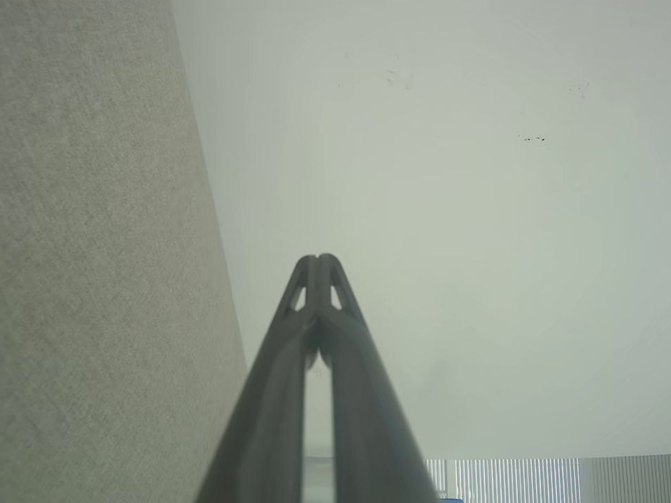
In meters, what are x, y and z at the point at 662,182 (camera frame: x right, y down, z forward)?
(0.484, -0.102, 0.489)

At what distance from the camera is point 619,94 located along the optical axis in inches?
17.46

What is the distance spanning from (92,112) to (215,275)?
230 millimetres

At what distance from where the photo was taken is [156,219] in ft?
0.840

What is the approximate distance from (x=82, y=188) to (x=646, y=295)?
78.8 centimetres

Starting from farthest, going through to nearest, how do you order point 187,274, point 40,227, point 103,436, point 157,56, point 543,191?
1. point 543,191
2. point 187,274
3. point 157,56
4. point 103,436
5. point 40,227

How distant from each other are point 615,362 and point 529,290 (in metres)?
0.253

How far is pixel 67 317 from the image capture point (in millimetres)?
175

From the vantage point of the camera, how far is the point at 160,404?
0.270 meters

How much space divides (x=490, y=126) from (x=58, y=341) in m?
0.507

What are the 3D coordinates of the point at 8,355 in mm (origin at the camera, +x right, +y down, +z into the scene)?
(-145, 47, 144)

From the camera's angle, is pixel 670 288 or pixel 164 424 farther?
pixel 670 288

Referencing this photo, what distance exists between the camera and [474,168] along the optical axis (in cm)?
49.1

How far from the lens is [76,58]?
172 millimetres

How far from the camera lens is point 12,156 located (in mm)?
140

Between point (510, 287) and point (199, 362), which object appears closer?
point (199, 362)

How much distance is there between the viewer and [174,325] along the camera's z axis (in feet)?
0.952

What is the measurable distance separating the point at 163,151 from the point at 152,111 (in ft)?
0.101

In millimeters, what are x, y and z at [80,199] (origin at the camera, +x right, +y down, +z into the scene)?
(-140, -28, 180)

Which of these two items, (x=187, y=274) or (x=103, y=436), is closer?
(x=103, y=436)

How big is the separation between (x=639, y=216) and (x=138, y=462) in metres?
0.705

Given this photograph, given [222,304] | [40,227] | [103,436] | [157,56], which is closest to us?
[40,227]

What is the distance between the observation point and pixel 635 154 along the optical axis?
474 millimetres
